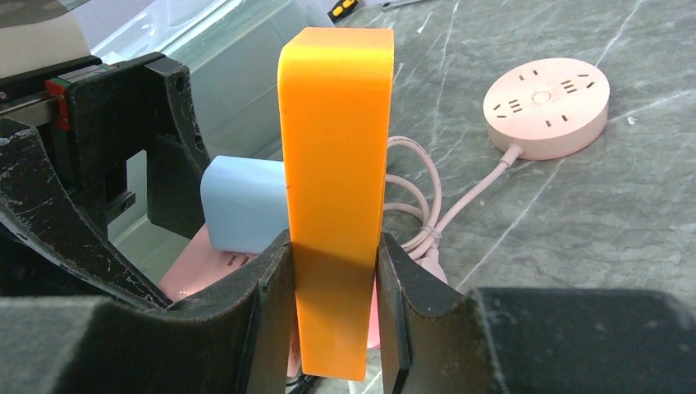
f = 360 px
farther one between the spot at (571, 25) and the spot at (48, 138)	the spot at (571, 25)
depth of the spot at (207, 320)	6.1 cm
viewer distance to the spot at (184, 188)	19.8 cm
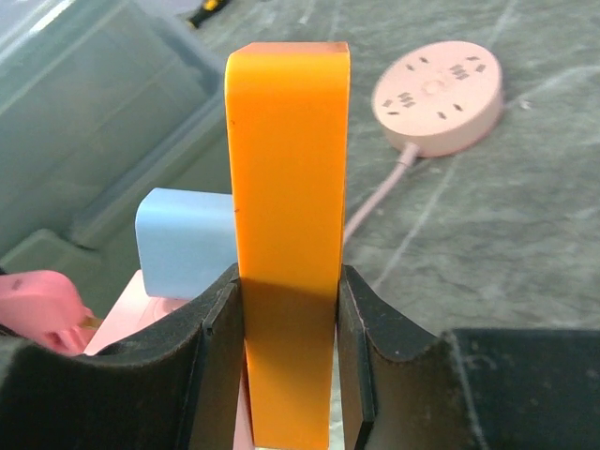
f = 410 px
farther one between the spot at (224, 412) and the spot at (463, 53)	the spot at (463, 53)
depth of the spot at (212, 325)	9.8 cm
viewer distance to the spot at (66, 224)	29.5 cm
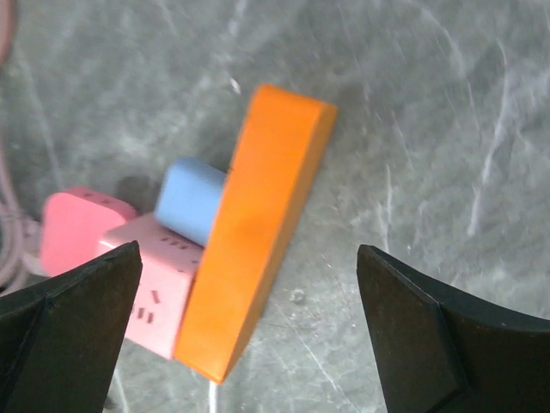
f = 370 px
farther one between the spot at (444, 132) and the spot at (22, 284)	the spot at (22, 284)
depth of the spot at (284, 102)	15.8 cm
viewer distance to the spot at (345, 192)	21.5 cm
